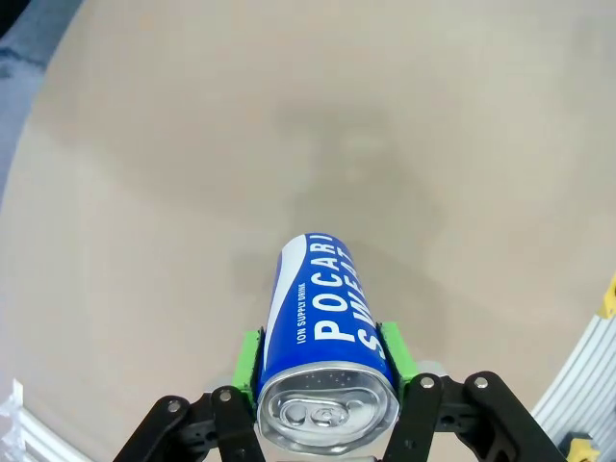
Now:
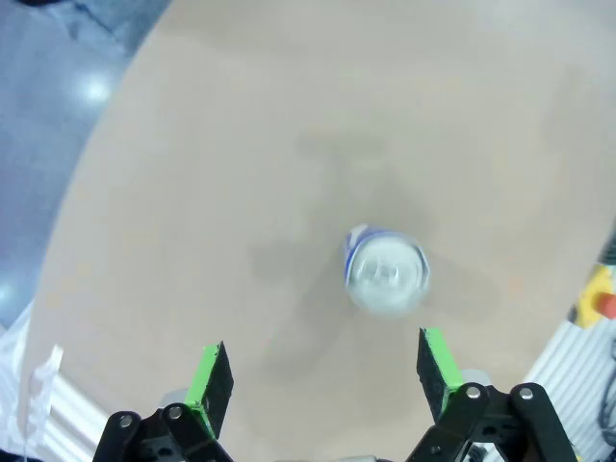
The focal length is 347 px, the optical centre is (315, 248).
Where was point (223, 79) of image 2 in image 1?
[147, 52]
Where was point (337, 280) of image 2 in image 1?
hidden
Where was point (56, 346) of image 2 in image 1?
[15, 381]
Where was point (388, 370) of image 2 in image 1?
hidden
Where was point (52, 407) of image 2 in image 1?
[26, 443]
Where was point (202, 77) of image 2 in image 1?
[123, 54]
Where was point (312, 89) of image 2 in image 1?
[257, 50]
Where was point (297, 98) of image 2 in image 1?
[239, 63]
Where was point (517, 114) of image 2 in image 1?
[529, 67]
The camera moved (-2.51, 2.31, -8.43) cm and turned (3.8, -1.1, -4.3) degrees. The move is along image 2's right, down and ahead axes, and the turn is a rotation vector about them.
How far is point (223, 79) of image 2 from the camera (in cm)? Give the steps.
Same point in image 1: (147, 52)
Lens distortion: too large to triangulate
Depth by eye: about 32.8 cm
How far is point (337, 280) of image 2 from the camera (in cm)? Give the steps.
Same point in image 1: hidden, so can't triangulate
Depth by eye: about 34.6 cm
